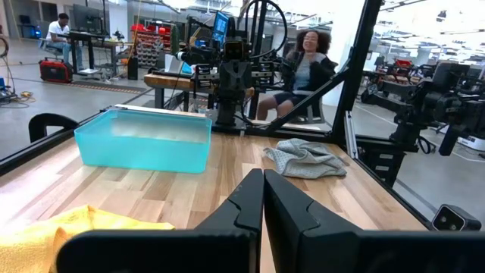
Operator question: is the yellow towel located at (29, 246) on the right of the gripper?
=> no
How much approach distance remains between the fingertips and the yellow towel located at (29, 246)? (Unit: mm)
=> 91 mm in the pointing direction.
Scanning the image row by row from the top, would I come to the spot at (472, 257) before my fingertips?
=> No.
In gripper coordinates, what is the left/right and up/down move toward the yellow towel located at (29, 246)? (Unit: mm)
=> Shift 222 mm left and 126 mm down.
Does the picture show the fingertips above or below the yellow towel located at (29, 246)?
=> The fingertips appear above the yellow towel located at (29, 246) in the picture.
